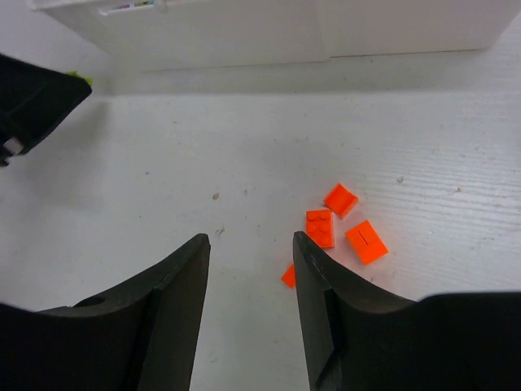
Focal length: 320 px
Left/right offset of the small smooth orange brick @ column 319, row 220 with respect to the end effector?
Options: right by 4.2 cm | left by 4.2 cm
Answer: right by 4.2 cm
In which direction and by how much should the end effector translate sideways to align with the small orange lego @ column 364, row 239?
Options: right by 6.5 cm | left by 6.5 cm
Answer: right by 6.5 cm
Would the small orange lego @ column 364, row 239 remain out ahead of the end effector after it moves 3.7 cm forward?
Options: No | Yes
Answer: No
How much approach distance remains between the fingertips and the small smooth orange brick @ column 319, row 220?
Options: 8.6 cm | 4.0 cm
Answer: 4.0 cm
